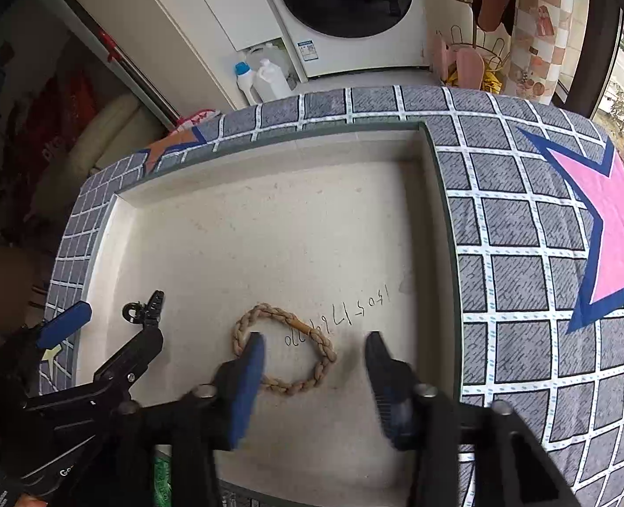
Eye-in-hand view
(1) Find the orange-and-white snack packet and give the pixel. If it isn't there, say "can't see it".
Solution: can't see it
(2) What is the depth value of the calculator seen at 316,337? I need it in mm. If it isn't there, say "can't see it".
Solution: can't see it
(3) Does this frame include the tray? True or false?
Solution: True.
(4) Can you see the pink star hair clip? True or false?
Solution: False.
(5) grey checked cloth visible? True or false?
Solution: True.
